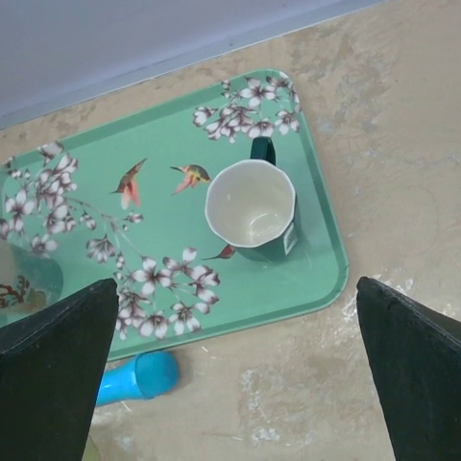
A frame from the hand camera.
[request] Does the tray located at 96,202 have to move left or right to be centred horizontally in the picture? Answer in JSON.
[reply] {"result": "right"}
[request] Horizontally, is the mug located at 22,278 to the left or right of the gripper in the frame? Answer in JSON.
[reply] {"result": "left"}
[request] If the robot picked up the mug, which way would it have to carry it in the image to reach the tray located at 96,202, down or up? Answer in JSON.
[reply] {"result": "up"}
